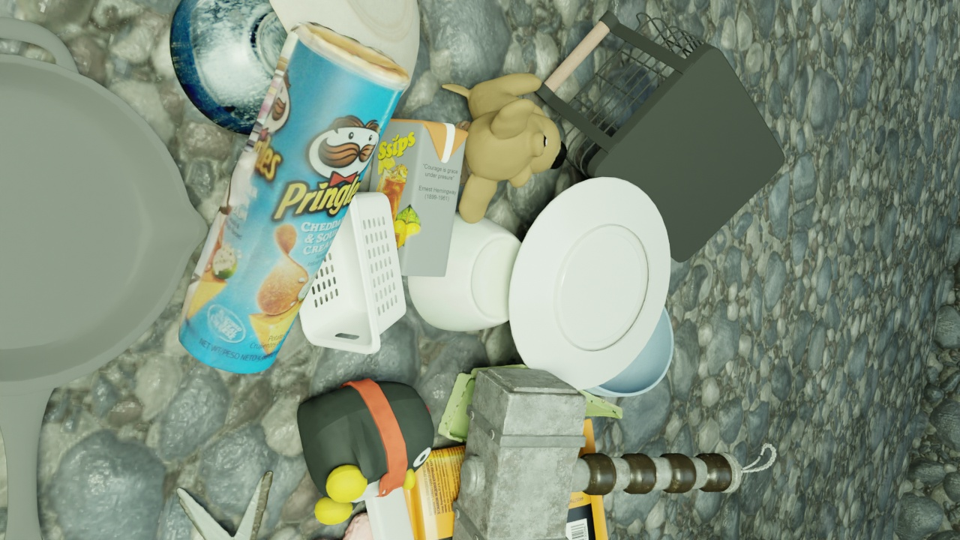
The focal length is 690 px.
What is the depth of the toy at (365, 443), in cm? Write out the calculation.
Opposite edges: (345, 382), (344, 520)
Real size: about 11.2 cm
Apparent size = sqrt((345 - 344)^2 + (520 - 382)^2) = 138 px
Distance = focal length * real size / apparent size = 690 * 11.2 / 138 = 56.0 cm
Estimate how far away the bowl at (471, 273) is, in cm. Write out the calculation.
Opposite edges: (459, 216), (459, 332)
Real size: about 10.8 cm
Apparent size = 332 - 216 = 116 px
Distance = focal length * real size / apparent size = 690 * 10.8 / 116 = 64.2 cm
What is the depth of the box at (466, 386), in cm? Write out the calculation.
Opposite edges: (438, 433), (618, 406)
Real size: about 19.3 cm
Apparent size = sqrt((618 - 438)^2 + (433 - 406)^2) = 182 px
Distance = focal length * real size / apparent size = 690 * 19.3 / 182 = 73.2 cm
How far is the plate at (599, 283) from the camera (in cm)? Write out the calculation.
Opposite edges: (588, 179), (588, 389)
Real size: about 20.1 cm
Apparent size = 389 - 179 = 210 px
Distance = focal length * real size / apparent size = 690 * 20.1 / 210 = 66.0 cm
